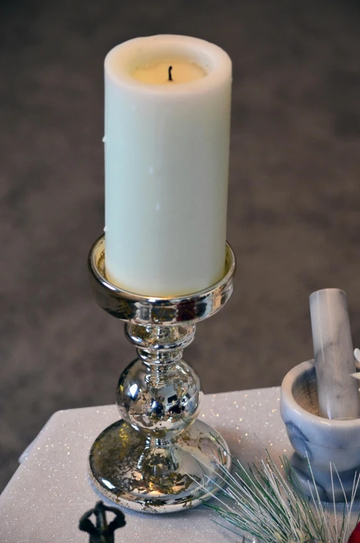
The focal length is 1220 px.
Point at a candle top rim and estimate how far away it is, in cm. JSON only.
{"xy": [166, 52], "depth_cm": 69.8}
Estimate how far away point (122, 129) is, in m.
0.670
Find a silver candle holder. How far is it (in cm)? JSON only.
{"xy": [159, 400], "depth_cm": 79.0}
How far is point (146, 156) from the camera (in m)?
0.670
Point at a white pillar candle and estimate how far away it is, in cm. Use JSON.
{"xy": [166, 164], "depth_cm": 67.1}
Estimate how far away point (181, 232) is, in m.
0.691
